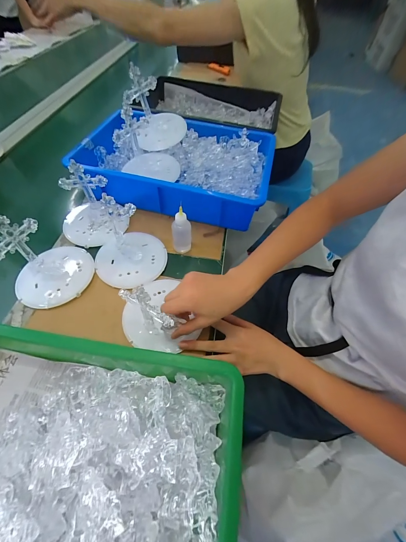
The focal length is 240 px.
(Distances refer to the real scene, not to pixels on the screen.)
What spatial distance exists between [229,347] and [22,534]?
268 millimetres

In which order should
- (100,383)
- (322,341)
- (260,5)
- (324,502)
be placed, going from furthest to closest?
(260,5) → (324,502) → (322,341) → (100,383)

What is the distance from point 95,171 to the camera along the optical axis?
0.447 metres

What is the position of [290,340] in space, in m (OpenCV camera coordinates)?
(0.165, 0.132, 0.445)

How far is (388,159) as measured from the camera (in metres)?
0.304

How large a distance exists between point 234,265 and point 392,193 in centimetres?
53.6

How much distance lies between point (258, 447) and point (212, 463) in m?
0.402

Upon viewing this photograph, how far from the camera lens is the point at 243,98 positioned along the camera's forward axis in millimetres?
743

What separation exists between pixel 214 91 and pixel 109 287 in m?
0.709

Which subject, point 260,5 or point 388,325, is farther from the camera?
point 260,5

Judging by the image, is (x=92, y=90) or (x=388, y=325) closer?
(x=388, y=325)

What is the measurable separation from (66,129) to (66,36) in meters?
1.076

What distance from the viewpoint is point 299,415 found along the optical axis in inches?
16.35

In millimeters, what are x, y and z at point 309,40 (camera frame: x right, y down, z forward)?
(315, -682, 699)

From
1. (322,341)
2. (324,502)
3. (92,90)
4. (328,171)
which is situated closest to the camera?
(322,341)

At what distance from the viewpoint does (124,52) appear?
1.125 metres

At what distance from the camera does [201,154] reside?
20.72 inches

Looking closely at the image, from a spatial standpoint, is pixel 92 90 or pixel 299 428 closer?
pixel 299 428

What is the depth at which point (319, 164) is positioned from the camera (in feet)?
4.309

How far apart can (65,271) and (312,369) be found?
0.434 metres

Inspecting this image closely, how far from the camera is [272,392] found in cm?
41.6

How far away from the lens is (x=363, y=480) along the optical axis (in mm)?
470

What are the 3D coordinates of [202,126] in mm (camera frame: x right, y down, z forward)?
(-2, -359, 585)
